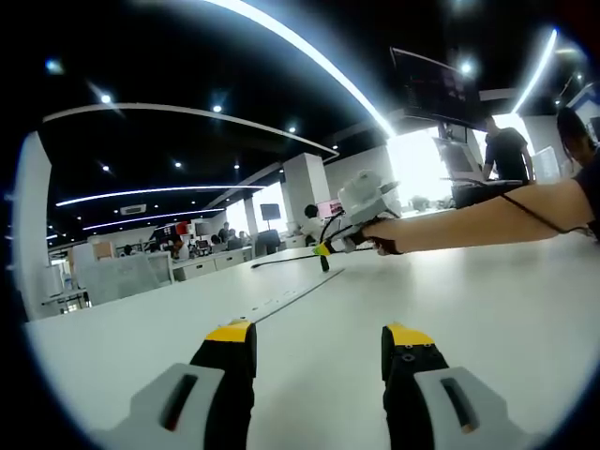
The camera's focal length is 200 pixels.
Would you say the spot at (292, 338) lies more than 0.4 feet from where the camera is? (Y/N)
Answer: Y.
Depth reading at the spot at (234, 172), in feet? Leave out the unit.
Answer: 16.7
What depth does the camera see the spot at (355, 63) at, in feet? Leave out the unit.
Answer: 6.2
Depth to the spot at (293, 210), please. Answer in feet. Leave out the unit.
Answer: 15.6
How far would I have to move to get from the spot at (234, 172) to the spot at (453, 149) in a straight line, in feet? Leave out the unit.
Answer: 17.7
